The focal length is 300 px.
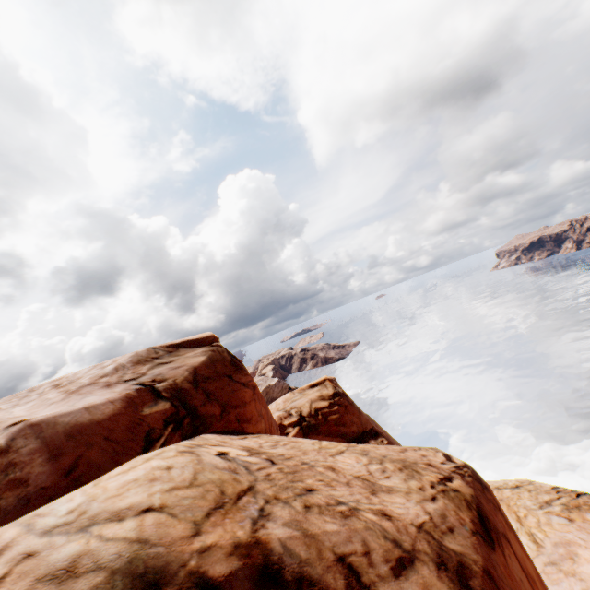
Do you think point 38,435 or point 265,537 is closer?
point 265,537

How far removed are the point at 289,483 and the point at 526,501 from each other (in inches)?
549

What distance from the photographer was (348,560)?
381 centimetres

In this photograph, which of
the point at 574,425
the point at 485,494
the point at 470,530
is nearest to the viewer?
the point at 470,530

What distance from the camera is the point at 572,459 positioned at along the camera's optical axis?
3334 centimetres

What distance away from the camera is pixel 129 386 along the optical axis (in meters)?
9.65

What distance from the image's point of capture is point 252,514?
4.20 metres

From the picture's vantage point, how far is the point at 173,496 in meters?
4.24

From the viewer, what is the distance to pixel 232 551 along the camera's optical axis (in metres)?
3.40

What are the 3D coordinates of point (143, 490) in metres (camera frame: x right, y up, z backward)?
(-2.16, -2.79, -4.21)

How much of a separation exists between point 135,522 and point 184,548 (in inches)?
29.5

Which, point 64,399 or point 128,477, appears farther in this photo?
point 64,399

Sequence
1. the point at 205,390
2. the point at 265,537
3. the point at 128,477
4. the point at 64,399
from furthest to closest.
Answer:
the point at 205,390, the point at 64,399, the point at 128,477, the point at 265,537

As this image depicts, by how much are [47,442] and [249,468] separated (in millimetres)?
4521

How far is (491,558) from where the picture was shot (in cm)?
511

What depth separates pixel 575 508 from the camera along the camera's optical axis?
12.3m

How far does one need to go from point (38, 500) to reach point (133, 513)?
3.33 m

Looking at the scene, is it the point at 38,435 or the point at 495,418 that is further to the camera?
the point at 495,418

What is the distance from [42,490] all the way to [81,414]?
2061mm

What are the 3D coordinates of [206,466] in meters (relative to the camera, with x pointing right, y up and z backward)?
(-1.66, -3.20, -5.49)

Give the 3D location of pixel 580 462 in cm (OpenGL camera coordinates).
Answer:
(3155, -1850, -3262)

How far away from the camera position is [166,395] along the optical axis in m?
9.42

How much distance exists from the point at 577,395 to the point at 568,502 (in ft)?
143
